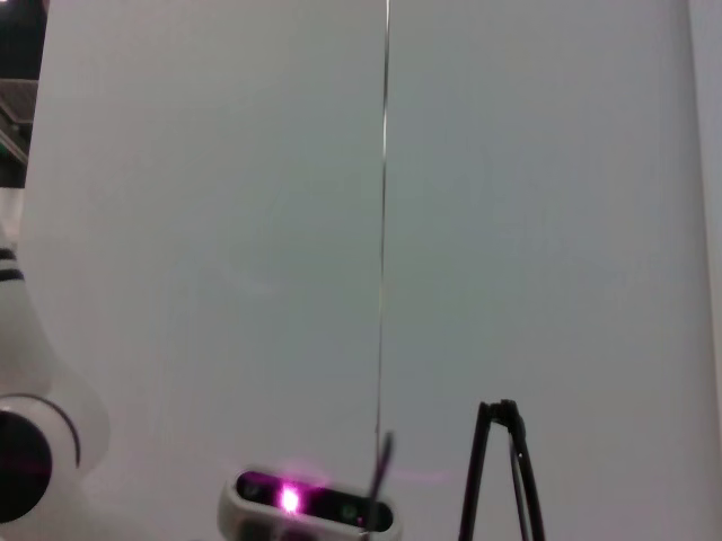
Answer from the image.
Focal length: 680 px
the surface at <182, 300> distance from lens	697 millimeters
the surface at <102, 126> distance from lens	731 millimeters
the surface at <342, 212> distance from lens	720 millimeters
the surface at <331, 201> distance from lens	722 millimeters
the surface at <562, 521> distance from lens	668 millimeters
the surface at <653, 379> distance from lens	688 millimeters
